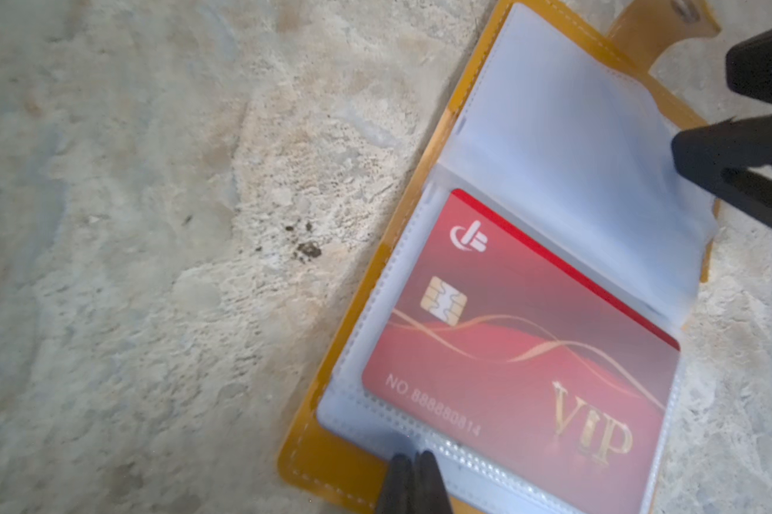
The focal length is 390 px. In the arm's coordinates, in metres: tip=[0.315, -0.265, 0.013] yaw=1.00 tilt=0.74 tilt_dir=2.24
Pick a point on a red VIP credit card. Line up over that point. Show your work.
Red VIP credit card: at (519, 356)
Going straight down, the gripper lands at: (398, 466)
Gap right in the picture ≈ 0.030 m
Gap up in the picture ≈ 0.026 m
Picture right, in the arm's axes = (cos(yaw), sin(yaw)) = (cos(1.00), sin(1.00)) = (0.540, 0.841)
Picture up, in the arm's axes = (-sin(yaw), cos(yaw)) = (-0.841, 0.540)
Move = gap right × picture right + gap up × picture up = 0.030 × (0.540, 0.841) + 0.026 × (-0.841, 0.540) = (-0.006, 0.039) m
New position = tip + move = (0.315, -0.265) + (-0.006, 0.039) = (0.309, -0.226) m
Length of the move = √((-0.006)² + 0.039²) = 0.039 m
Lined up to begin with (within 0.02 m)? 0.039 ≥ 0.02, so no
